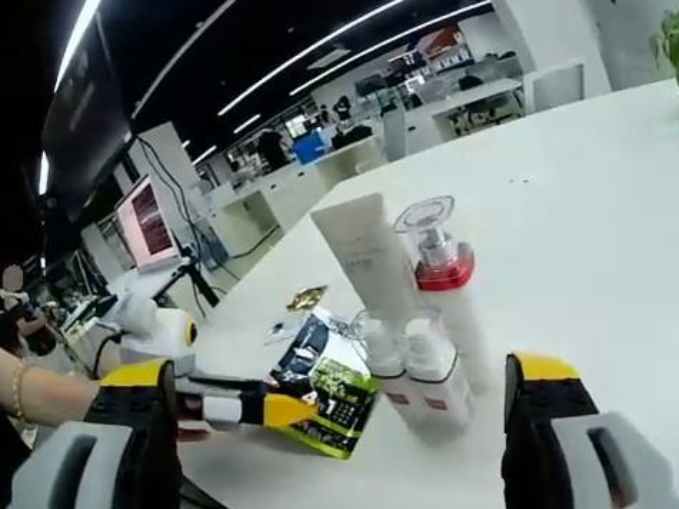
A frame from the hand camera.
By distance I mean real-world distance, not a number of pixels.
distance between the point at <325, 70> and the point at <270, 150>:
2.0 metres.
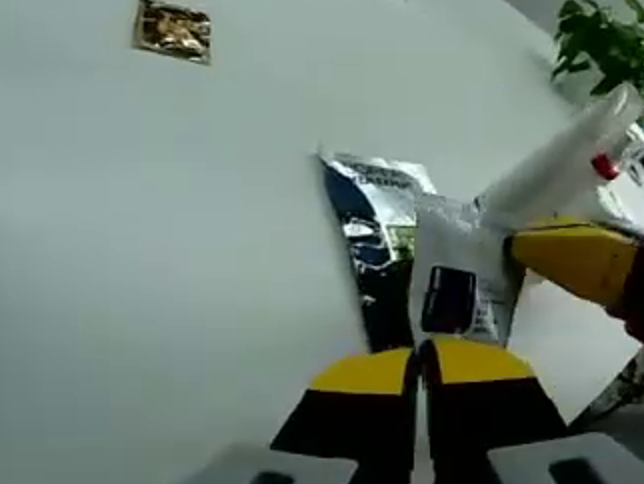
distance between the point at <221, 357> and the point at <609, 19>:
1.1 metres.
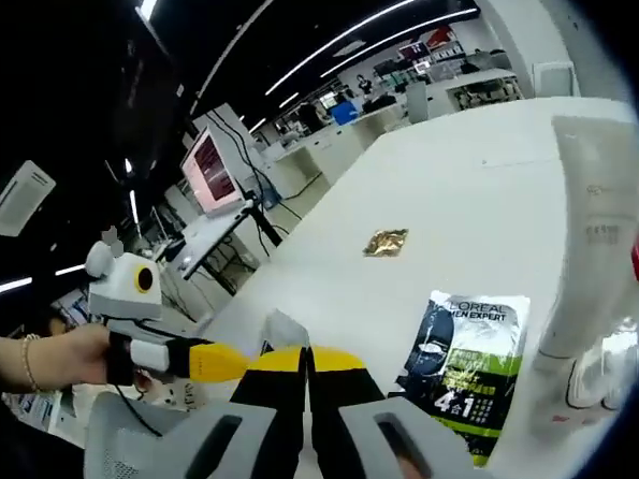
distance between the point at <331, 265> and the point at <371, 157>:
0.6 metres.
